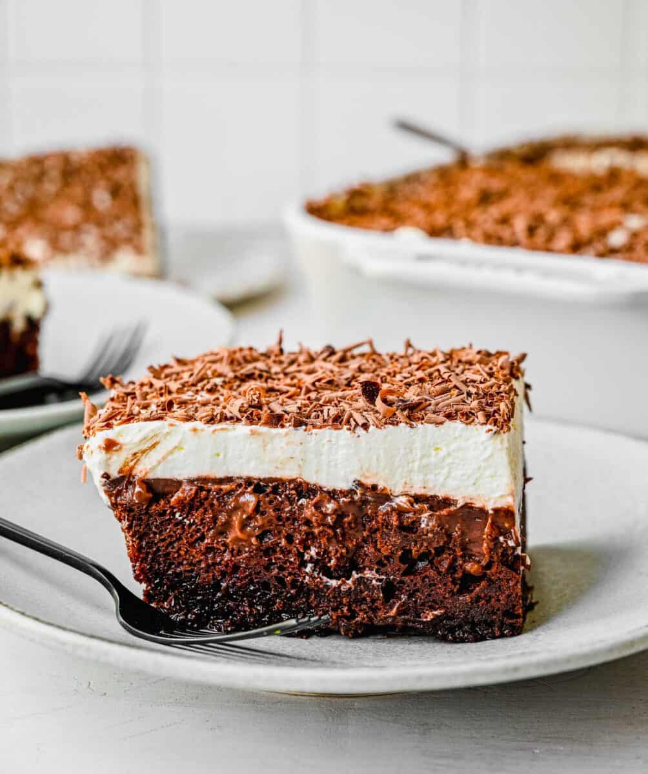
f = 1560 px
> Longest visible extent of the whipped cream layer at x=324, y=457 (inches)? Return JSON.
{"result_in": 3.3}
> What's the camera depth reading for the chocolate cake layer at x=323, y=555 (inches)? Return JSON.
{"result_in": 12.0}
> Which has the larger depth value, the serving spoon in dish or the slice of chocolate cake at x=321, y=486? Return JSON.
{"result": "serving spoon in dish"}
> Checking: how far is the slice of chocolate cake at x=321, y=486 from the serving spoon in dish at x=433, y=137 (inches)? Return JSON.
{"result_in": 11.1}
